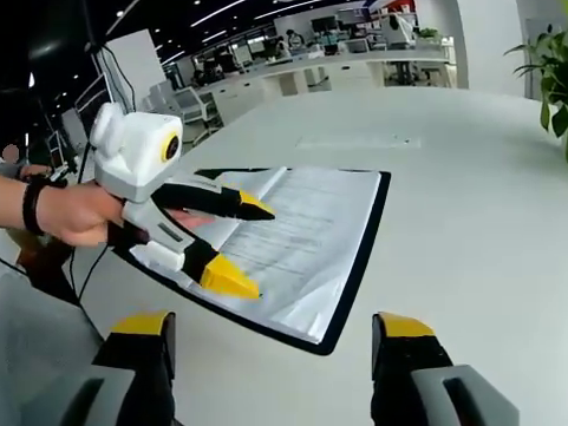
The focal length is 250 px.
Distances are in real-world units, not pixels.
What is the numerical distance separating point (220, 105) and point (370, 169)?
9.649 feet

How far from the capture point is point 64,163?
1027mm

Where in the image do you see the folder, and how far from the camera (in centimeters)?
(318, 228), 33.1 centimeters

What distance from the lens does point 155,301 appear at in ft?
0.99

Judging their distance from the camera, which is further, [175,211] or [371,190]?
[371,190]

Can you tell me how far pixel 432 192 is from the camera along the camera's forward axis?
33.4cm

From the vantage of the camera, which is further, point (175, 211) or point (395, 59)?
point (395, 59)

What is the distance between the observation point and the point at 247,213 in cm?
27.2

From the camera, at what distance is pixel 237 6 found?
420.1cm

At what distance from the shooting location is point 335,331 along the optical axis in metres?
0.22

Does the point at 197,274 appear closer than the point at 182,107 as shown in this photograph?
Yes

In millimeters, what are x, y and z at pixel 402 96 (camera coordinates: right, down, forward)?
(433, -417, 757)

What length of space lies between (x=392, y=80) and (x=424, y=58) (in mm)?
2383

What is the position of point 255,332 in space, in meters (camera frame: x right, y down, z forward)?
(-0.028, 0.125, 0.239)

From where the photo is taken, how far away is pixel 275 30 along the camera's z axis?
4701 mm

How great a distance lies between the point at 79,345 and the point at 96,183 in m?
0.28

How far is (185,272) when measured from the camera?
18.5 cm

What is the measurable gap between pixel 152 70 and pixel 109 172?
194.78 inches
